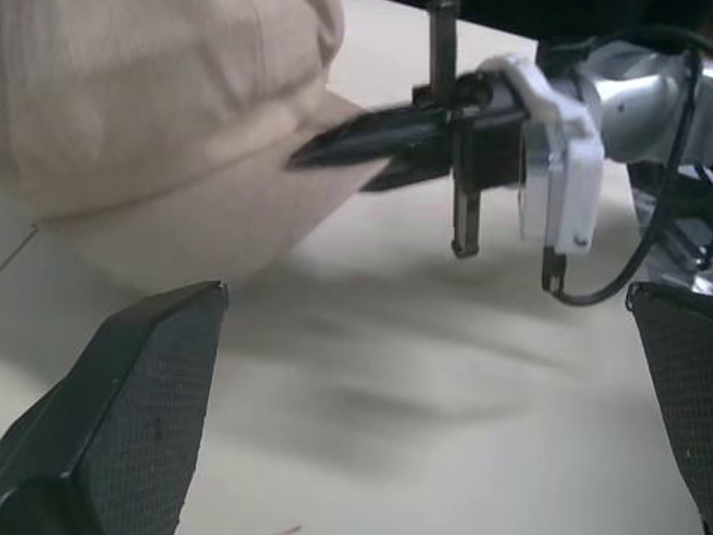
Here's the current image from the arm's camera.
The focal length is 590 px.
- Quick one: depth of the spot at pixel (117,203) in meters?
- 0.246 m
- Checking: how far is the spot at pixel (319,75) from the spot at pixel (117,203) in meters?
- 0.109 m
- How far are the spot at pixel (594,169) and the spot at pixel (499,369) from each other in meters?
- 0.151 m
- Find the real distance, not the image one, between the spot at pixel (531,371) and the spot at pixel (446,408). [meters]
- 0.061 m
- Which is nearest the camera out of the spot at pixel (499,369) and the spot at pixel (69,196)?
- the spot at pixel (69,196)
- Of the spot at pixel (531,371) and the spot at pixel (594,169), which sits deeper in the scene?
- the spot at pixel (531,371)
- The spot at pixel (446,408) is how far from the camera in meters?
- 0.313 m
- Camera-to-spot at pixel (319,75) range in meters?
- 0.277 m
